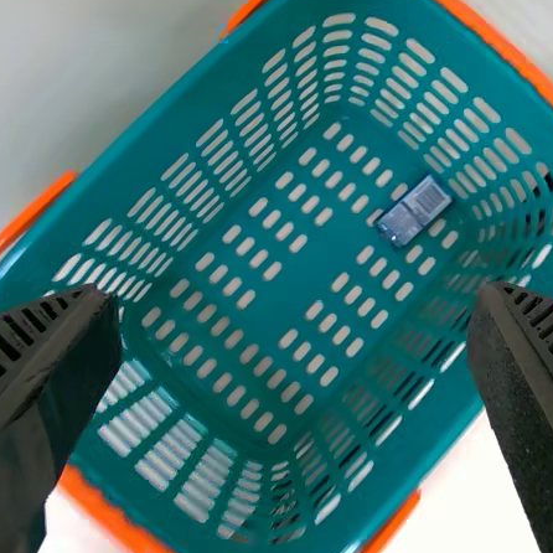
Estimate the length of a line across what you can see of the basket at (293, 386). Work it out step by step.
True span ~ 38.9 cm
Opposite edges: (76, 496), (518, 54)
Apparent span = sqrt((518 - 76)**2 + (496 - 54)**2) = 625 px
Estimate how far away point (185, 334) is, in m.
0.46
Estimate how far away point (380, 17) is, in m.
0.36
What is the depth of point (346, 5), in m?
0.34
